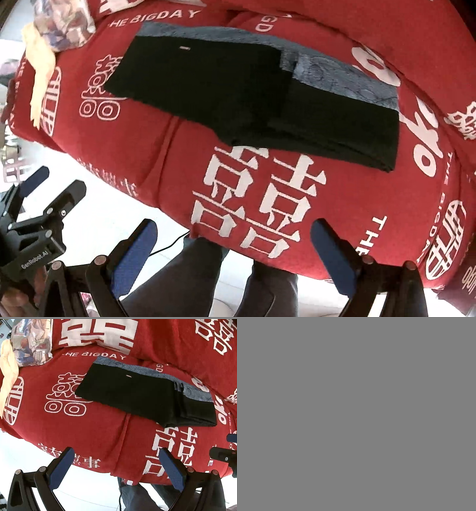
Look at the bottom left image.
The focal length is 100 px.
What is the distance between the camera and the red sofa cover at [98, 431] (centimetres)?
31.5 cm.
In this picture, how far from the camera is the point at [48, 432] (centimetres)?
30.1 cm.
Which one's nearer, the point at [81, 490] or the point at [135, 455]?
The point at [135, 455].
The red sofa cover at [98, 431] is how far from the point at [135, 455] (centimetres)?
14.0 cm.
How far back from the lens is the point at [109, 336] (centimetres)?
31.7 cm.
